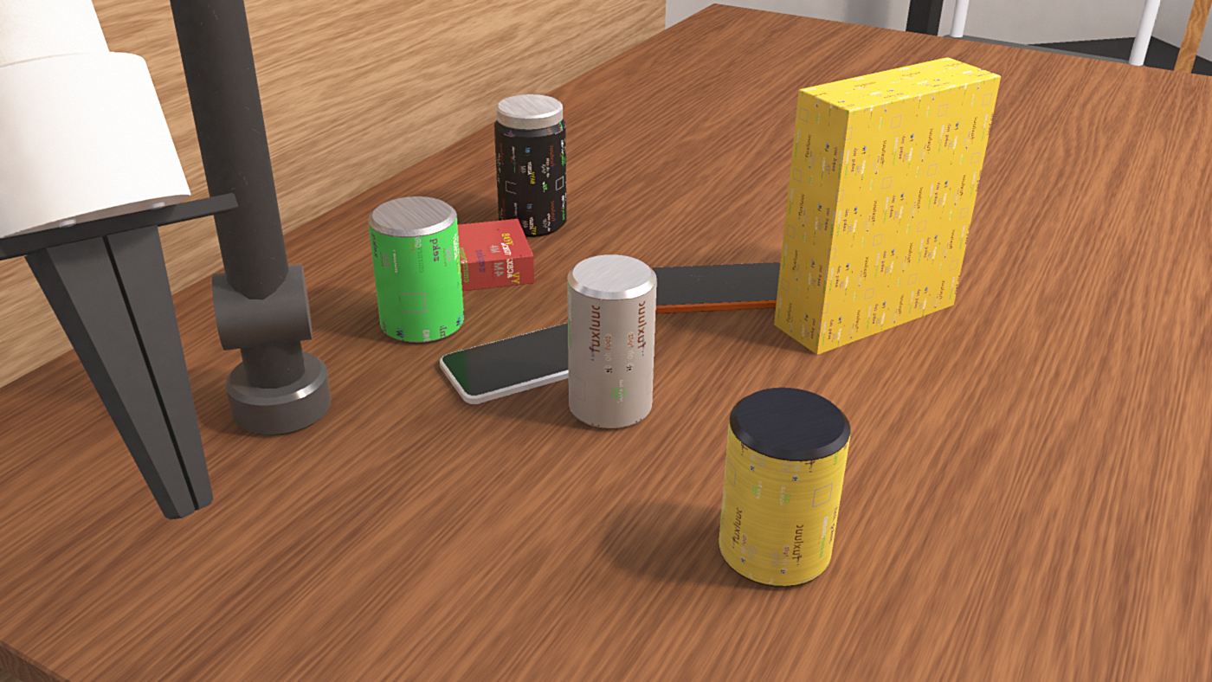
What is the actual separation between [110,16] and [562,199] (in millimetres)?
453

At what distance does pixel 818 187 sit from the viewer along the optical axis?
0.864 m

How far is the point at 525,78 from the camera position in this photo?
63.96 inches

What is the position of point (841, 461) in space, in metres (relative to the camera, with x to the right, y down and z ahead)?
(0.143, 0.073, 0.650)

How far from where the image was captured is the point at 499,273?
1.016m

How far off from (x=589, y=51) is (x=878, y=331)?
0.982 metres

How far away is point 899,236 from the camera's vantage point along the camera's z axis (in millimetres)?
911

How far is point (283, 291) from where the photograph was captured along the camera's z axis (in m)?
0.778

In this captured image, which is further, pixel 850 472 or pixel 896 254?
pixel 896 254

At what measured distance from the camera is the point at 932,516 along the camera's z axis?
749mm

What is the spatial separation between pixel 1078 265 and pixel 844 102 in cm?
39.3

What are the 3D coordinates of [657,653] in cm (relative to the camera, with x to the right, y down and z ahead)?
(3.1, 18.7, 64.2)

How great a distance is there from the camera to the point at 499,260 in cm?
100.8

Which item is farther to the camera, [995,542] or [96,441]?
[96,441]

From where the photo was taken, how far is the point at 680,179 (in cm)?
124.5

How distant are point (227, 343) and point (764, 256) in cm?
53.6

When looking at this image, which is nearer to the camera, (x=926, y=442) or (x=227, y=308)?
(x=227, y=308)

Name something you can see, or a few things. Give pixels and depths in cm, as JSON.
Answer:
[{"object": "can", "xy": [611, 340], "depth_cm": 78.5}, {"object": "phone", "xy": [716, 287], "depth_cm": 100.9}]
